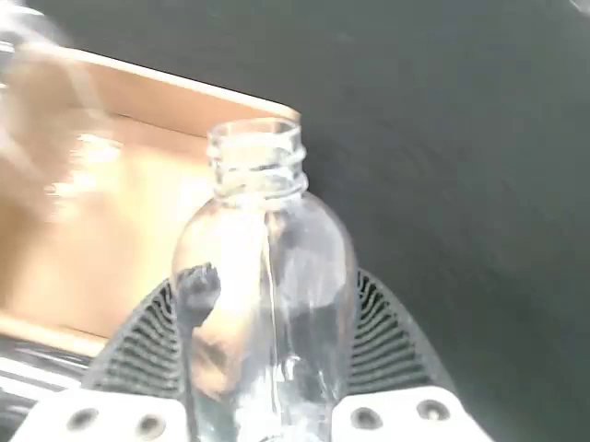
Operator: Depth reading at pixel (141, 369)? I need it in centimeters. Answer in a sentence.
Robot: The depth is 8.9 cm.
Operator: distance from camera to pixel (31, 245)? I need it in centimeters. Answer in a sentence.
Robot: That's 25.3 cm.
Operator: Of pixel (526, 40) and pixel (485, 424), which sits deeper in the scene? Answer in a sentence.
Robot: I'd go with pixel (526, 40).
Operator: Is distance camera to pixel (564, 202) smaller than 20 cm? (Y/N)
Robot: N
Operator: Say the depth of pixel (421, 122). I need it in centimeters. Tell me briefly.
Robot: Roughly 30.4 cm from the viewpoint.
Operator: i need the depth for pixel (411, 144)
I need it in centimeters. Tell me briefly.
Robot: Estimated at 29.7 cm.
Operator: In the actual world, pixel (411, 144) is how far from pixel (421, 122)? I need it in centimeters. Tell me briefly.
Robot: About 2.0 cm.
